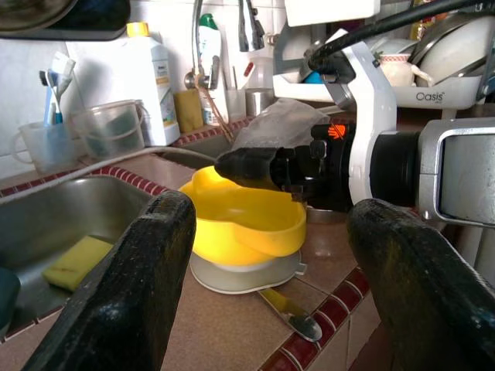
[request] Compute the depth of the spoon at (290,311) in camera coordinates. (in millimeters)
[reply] 210mm
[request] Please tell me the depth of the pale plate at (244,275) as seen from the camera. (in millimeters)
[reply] 237mm
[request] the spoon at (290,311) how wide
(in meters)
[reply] 0.014m
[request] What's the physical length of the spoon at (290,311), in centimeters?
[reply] 5.1cm
